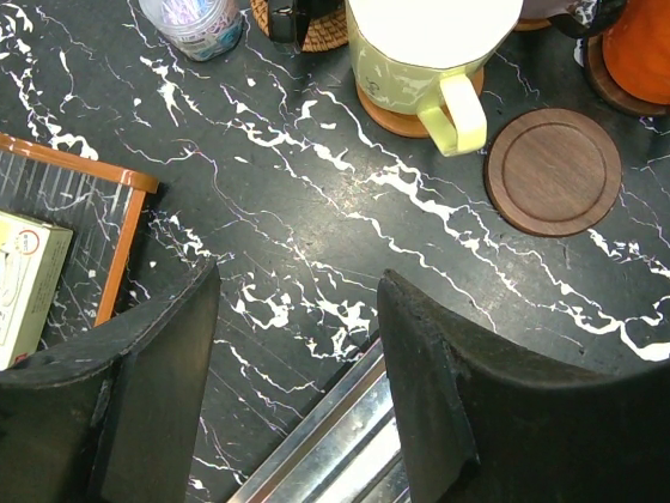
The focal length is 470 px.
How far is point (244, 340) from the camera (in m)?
0.340
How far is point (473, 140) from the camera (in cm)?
23.3
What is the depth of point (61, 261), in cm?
34.4
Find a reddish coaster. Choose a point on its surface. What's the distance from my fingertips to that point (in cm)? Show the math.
Where the fingertips would meet: at (295, 278), depth ~ 14.9 cm
Reddish coaster: at (553, 167), depth ~ 32.0 cm
Forward = object depth - fingertip depth = 32.0 - 14.9 = 17.1 cm
Right of the fingertips ~ 17.5 cm
Down from the fingertips ~ -5.4 cm
Straight-line distance = sqrt(forward**2 + right**2 + down**2) = sqrt(17.1**2 + 17.5**2 + (-5.4)**2) = 25.1 cm
